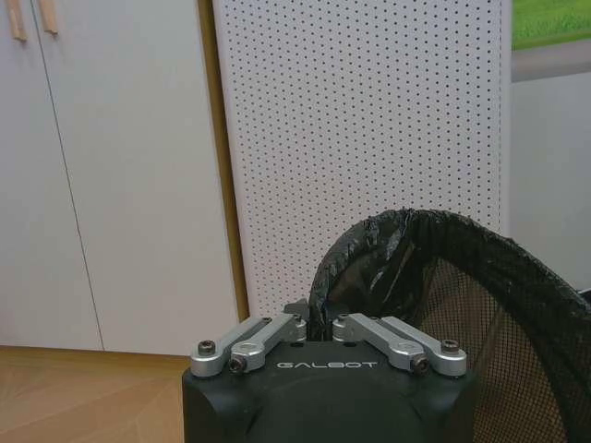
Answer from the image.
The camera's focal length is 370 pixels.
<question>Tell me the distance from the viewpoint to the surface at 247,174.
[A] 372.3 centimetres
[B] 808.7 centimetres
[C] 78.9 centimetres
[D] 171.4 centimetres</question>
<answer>C</answer>
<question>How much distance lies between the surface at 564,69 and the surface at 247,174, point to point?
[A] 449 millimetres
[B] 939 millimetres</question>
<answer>B</answer>
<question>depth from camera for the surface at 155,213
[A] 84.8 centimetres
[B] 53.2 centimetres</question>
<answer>A</answer>
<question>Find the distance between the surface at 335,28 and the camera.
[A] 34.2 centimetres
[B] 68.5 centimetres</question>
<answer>B</answer>
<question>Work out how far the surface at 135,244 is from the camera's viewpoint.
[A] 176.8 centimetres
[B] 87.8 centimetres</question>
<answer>B</answer>
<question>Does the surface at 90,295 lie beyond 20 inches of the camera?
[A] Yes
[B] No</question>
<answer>A</answer>
